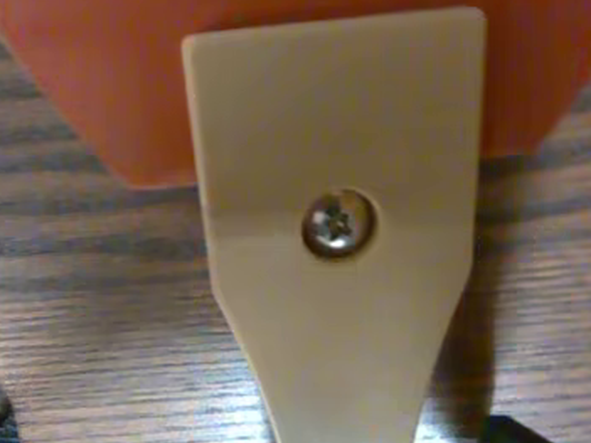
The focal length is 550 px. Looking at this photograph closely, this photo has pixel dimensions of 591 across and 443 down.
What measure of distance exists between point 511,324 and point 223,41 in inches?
2.70

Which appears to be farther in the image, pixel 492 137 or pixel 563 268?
pixel 563 268

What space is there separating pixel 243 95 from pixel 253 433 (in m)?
0.063

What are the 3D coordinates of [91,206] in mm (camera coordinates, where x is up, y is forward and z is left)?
(2, 82, 31)

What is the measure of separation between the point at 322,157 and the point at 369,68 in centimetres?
1.1

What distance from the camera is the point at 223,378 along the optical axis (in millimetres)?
94

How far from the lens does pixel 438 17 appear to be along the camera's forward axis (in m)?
0.063

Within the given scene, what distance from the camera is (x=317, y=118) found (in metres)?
0.065

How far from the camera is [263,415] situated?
97 mm

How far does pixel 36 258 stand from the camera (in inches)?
3.27

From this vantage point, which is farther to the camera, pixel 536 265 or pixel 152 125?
pixel 536 265

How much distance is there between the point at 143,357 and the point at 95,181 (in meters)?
0.031

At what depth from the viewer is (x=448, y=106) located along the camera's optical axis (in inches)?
2.59

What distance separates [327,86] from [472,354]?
0.058m

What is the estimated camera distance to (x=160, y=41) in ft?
0.205

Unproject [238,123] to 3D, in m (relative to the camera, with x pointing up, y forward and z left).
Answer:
(0.011, 0.064, 0.007)

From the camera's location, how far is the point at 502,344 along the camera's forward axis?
0.321 ft

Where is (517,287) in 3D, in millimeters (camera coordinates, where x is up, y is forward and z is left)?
(-11, 95, -37)

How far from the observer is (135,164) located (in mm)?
68

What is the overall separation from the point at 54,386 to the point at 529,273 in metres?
0.083

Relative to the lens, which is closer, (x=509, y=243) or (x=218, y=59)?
(x=218, y=59)
